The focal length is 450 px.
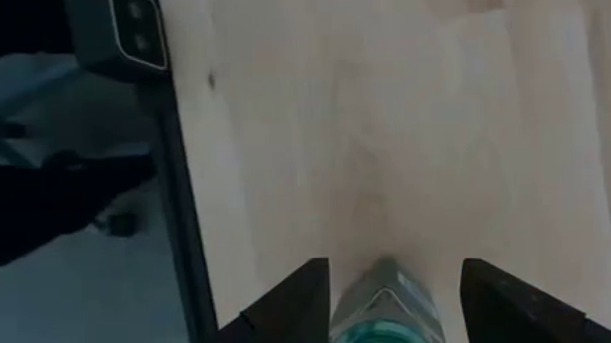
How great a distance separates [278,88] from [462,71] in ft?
0.366

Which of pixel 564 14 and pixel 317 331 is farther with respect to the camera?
pixel 564 14

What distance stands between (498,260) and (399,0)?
0.546 feet

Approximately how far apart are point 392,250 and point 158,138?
0.163 m

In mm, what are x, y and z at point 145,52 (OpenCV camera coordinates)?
(-88, -66, 266)

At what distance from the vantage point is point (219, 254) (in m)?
0.292

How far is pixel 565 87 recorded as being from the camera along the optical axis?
25.2cm

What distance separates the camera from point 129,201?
79.6cm

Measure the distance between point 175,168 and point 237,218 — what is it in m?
0.051

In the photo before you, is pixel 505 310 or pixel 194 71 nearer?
pixel 505 310

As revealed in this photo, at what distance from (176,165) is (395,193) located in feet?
0.453

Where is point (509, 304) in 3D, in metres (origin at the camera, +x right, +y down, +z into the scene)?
(0.035, 0.023, 0.074)

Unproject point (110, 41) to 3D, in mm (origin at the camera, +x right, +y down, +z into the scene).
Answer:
(-97, -65, 243)

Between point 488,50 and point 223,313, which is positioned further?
point 223,313

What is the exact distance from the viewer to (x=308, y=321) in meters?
0.077

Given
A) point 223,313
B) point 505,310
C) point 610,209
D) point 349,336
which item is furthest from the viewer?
point 223,313

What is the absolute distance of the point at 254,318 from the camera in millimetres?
74

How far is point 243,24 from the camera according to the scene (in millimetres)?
289

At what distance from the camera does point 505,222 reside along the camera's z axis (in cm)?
25.8

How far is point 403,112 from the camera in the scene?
10.63 inches

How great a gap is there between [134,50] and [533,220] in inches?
9.63

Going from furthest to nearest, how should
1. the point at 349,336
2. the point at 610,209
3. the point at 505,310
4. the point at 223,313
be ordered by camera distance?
the point at 223,313, the point at 610,209, the point at 349,336, the point at 505,310

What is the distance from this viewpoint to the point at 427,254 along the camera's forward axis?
0.875ft
